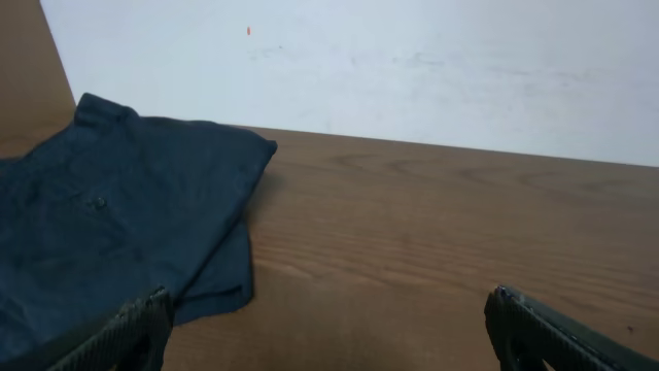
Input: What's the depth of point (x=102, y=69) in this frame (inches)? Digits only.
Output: 24.4
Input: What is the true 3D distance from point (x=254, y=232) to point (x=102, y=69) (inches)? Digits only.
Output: 19.6
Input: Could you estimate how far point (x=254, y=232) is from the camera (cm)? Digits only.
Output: 37.6
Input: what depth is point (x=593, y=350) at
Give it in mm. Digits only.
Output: 62
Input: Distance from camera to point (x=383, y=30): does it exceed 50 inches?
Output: no
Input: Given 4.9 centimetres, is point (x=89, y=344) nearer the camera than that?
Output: no
